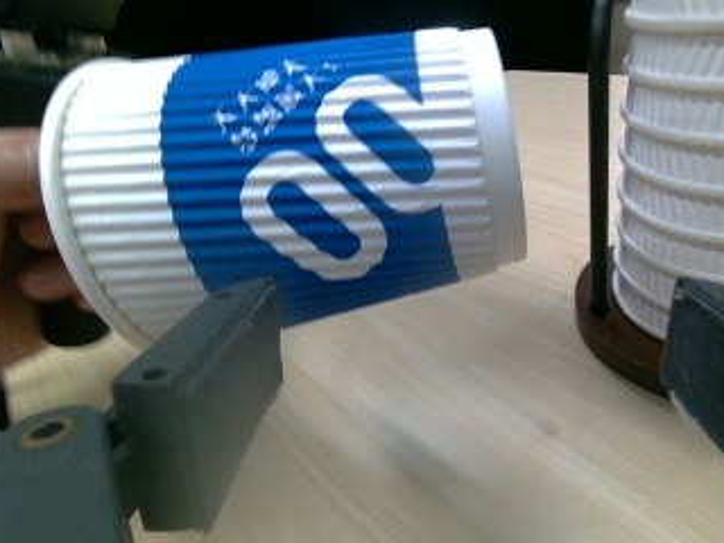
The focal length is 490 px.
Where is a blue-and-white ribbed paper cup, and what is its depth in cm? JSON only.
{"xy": [302, 164], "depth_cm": 9.6}
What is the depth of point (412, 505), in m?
0.156
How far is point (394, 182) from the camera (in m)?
0.097
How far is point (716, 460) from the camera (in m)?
0.151
